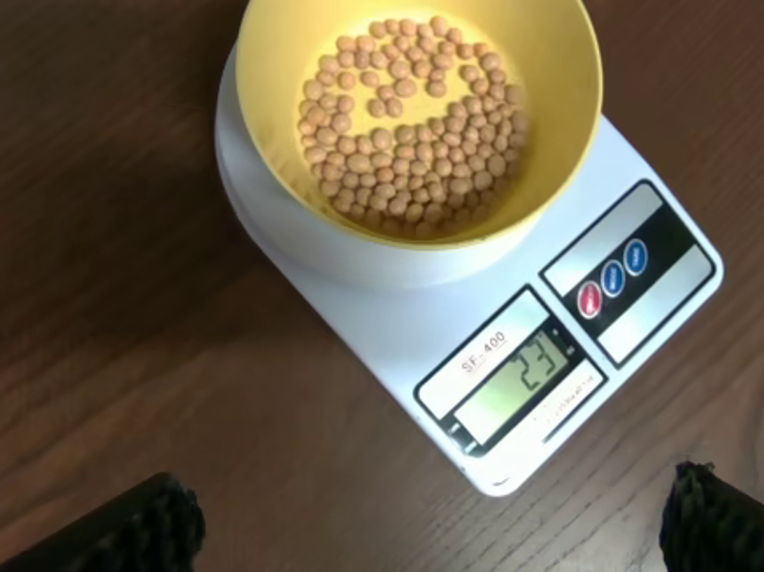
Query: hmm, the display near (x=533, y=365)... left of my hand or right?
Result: right
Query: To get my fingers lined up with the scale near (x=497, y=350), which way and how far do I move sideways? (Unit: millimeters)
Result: right: 27 millimeters
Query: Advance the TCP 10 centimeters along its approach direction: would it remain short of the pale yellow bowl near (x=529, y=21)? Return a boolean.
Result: true
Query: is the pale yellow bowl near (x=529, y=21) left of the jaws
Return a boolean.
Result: false
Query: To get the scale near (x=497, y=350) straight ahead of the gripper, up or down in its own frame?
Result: down
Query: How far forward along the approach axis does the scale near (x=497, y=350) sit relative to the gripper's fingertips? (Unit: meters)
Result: 0.137 meters
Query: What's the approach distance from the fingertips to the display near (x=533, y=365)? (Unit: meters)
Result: 0.136 meters
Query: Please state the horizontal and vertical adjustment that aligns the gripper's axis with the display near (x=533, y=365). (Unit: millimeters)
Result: right: 42 millimeters, then down: 57 millimeters
